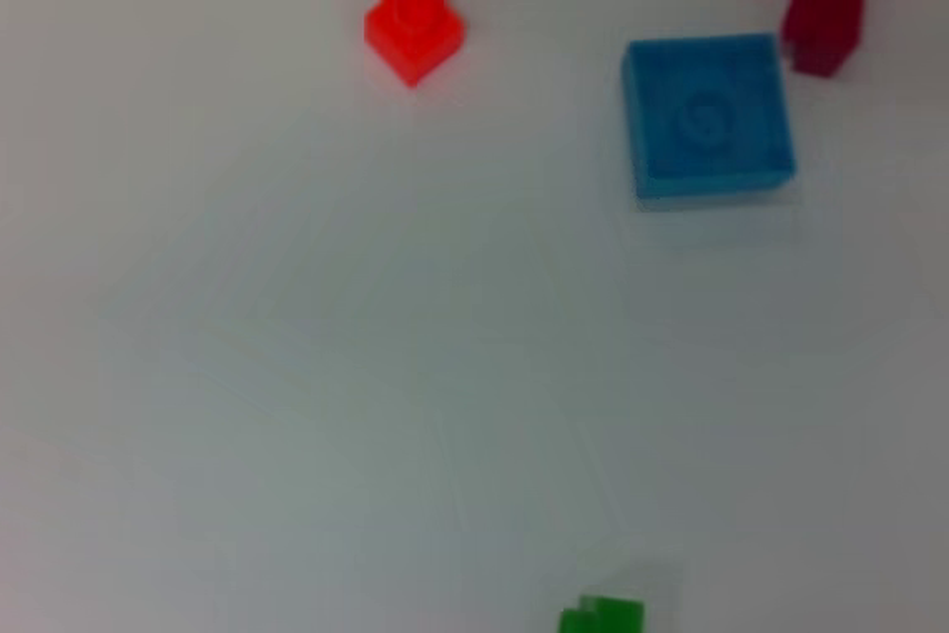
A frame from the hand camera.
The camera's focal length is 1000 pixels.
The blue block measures 34mm across.
